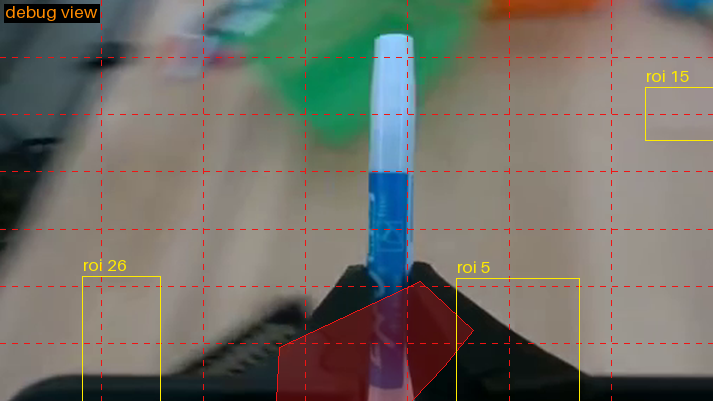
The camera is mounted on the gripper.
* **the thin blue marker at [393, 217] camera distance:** 9.6 cm.
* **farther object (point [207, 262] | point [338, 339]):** Point [207, 262].
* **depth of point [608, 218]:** 27.7 cm.
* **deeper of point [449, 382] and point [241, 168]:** Point [241, 168].
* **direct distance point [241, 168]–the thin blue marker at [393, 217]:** 26.8 cm.
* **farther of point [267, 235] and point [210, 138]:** Point [210, 138].
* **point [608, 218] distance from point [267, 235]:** 21.5 cm.
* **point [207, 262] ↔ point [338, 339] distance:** 26.7 cm.
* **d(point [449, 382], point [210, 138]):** 33.2 cm.
